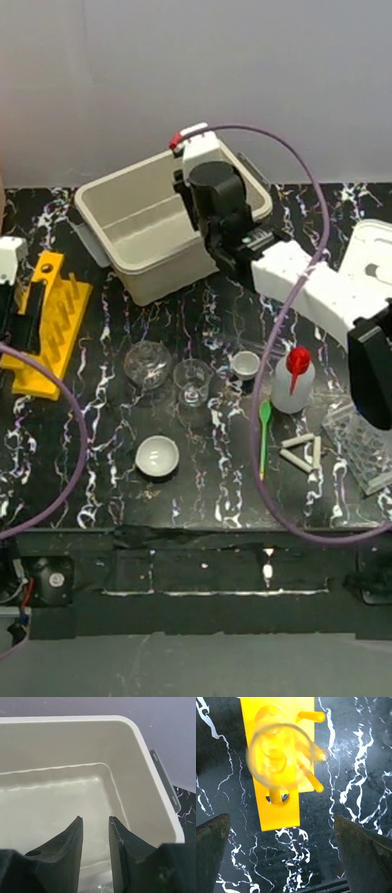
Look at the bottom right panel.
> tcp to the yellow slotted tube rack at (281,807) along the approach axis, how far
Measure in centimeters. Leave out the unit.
1.5
